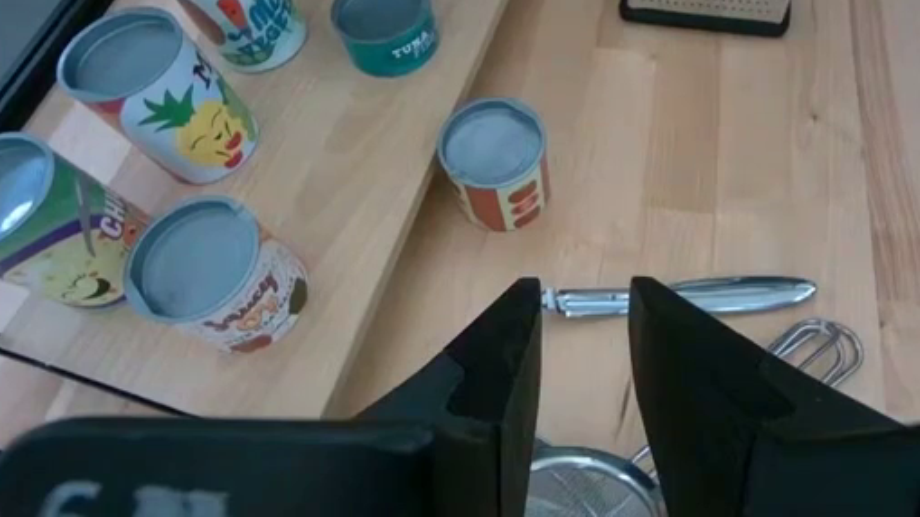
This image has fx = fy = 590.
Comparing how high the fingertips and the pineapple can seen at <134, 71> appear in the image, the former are lower.
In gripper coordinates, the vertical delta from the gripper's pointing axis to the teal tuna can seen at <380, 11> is 0.040 meters up.
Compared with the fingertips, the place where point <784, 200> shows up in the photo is higher.
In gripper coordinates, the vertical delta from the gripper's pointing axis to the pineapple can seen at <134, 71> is 0.014 meters up.
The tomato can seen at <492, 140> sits 0.250 meters from the gripper's fingertips.
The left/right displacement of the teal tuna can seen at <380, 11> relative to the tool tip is 0.107 meters left.
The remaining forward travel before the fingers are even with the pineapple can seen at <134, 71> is 0.210 meters.
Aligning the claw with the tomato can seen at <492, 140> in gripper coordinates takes 0.032 meters left and 0.032 meters down.
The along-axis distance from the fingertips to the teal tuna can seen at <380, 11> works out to 0.302 meters.
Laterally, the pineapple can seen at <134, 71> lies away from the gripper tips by 0.216 meters left.
